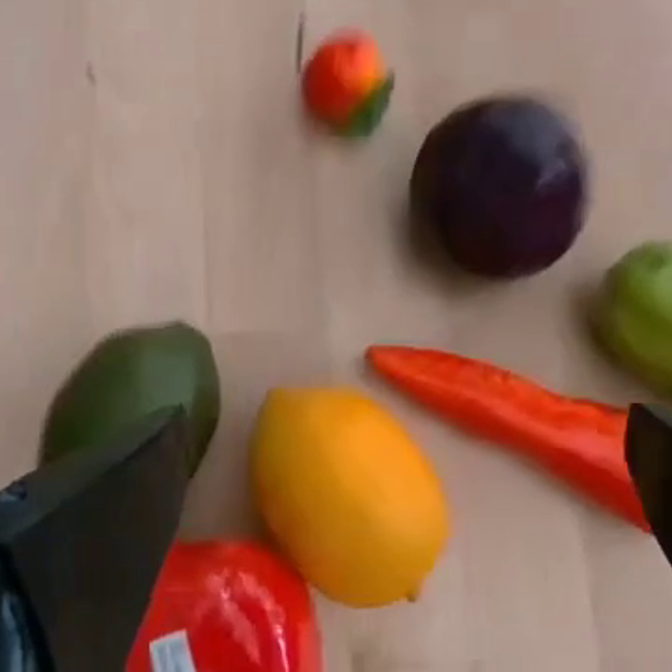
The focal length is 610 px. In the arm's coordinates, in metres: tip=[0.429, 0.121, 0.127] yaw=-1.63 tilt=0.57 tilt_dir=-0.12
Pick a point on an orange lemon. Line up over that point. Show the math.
Orange lemon: at (348, 490)
Going straight down, the gripper lands at: (366, 453)
Offset right in the picture ≈ -0.005 m
Offset up in the picture ≈ -0.010 m
Picture right, in the arm's axes = (cos(yaw), sin(yaw)) = (cos(-1.63), sin(-1.63)) = (-0.059, -0.998)
Picture up, in the arm's axes = (-sin(yaw), cos(yaw)) = (0.998, -0.059)
Move = offset right * picture right + offset up * picture up = -0.005 * (-0.059, -0.998) + (-0.010) * (0.998, -0.059) = (-0.010, 0.006) m
Goal = tip + move = (0.429, 0.121) + (-0.010, 0.006) = (0.419, 0.127) m
Distance to move = sqrt((-0.010)^2 + 0.006^2) = 0.012 m
Already lined up (within 0.02 m)? 0.012 < 0.02, so yes
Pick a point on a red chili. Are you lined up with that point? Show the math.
Red chili: at (512, 420)
Going straight down, the gripper lands at: (366, 453)
Offset right in the picture ≈ 0.053 m
Offset up in the picture ≈ 0.012 m
Picture right, in the arm's axes = (cos(yaw), sin(yaw)) = (cos(-1.63), sin(-1.63)) = (-0.059, -0.998)
Picture up, in the arm's axes = (-sin(yaw), cos(yaw)) = (0.998, -0.059)
Move = offset right * picture right + offset up * picture up = 0.053 * (-0.059, -0.998) + 0.012 * (0.998, -0.059) = (0.009, -0.054) m
Goal = tip + move = (0.429, 0.121) + (0.009, -0.054) = (0.438, 0.067) m
Distance to move = sqrt(0.009^2 + (-0.054)^2) = 0.055 m
Lined up (within 0.02 m)? 0.055 >= 0.02, so no
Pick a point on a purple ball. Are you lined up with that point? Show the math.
Purple ball: at (497, 183)
Going straight down, the gripper lands at: (366, 453)
Offset right in the picture ≈ 0.042 m
Offset up in the picture ≈ 0.086 m
Picture right, in the arm's axes = (cos(yaw), sin(yaw)) = (cos(-1.63), sin(-1.63)) = (-0.059, -0.998)
Picture up, in the arm's axes = (-sin(yaw), cos(yaw)) = (0.998, -0.059)
Move = offset right * picture right + offset up * picture up = 0.042 * (-0.059, -0.998) + 0.086 * (0.998, -0.059) = (0.083, -0.047) m
Goal = tip + move = (0.429, 0.121) + (0.083, -0.047) = (0.512, 0.074) m
Distance to move = sqrt(0.083^2 + (-0.047)^2) = 0.095 m
Lined up (within 0.02 m)? 0.095 >= 0.02, so no
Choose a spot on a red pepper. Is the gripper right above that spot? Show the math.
Red pepper: at (228, 613)
Going straight down, the gripper lands at: (366, 453)
Offset right in the picture ≈ -0.039 m
Offset up in the picture ≈ -0.043 m
Picture right, in the arm's axes = (cos(yaw), sin(yaw)) = (cos(-1.63), sin(-1.63)) = (-0.059, -0.998)
Picture up, in the arm's axes = (-sin(yaw), cos(yaw)) = (0.998, -0.059)
Move = offset right * picture right + offset up * picture up = -0.039 * (-0.059, -0.998) + (-0.043) * (0.998, -0.059) = (-0.041, 0.041) m
Goal = tip + move = (0.429, 0.121) + (-0.041, 0.041) = (0.388, 0.162) m
Distance to move = sqrt((-0.041)^2 + 0.041^2) = 0.058 m
Lined up (within 0.02 m)? 0.058 >= 0.02, so no
